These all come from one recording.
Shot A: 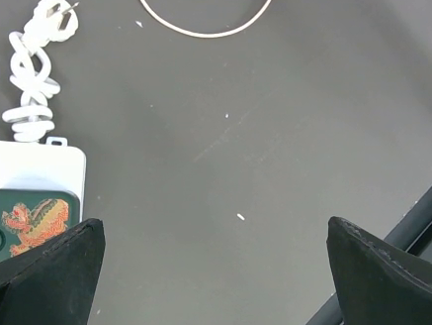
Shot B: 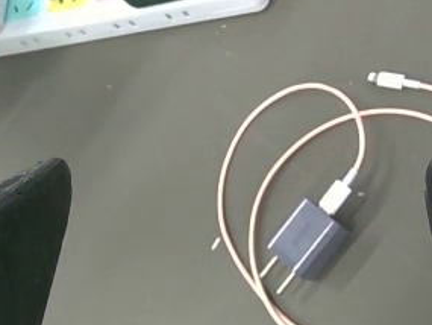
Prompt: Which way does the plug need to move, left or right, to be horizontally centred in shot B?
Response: left

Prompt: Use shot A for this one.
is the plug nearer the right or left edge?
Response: left

